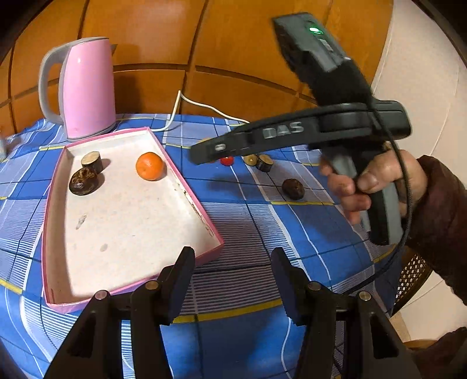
<question>If the gripper picked up the dark round fruit at x=293, y=189, would it bring it closer to the camera or farther from the camera to place it at the pink-rimmed tray at x=134, y=221?</question>
<answer>closer</answer>
<question>In this wrist-camera shot, is the pink-rimmed tray at x=134, y=221 to the right or the left of the dark round fruit at x=293, y=189?</question>
<answer>left</answer>
<question>Is the dark round fruit at x=293, y=189 over 20 millimetres wide? Yes or no?</question>
<answer>Yes.</answer>
